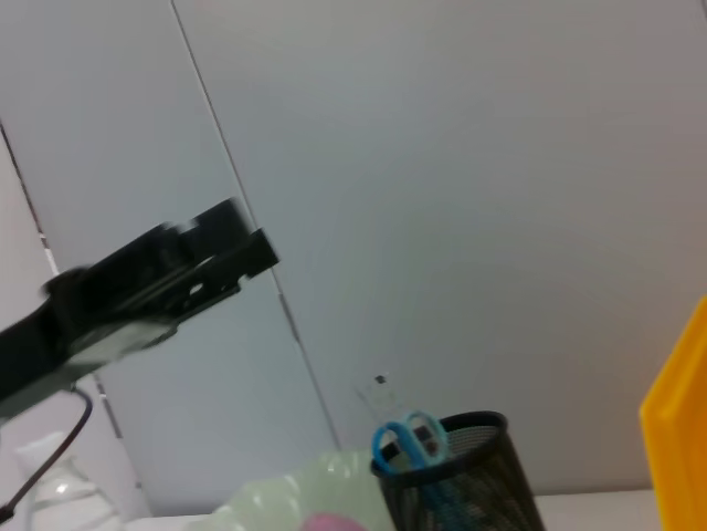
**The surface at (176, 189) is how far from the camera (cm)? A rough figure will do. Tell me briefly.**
70 cm from the camera.

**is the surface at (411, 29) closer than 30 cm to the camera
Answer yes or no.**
No

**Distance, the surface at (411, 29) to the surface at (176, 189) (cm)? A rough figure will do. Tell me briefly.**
Roughly 33 cm in a straight line.

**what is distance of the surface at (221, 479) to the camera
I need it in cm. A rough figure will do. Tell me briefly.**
78 cm.

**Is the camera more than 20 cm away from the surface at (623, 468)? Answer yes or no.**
Yes

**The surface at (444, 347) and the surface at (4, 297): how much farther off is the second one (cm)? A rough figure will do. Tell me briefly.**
Around 32 cm, I think.

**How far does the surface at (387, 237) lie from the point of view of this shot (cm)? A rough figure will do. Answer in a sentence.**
I'd estimate 54 cm.

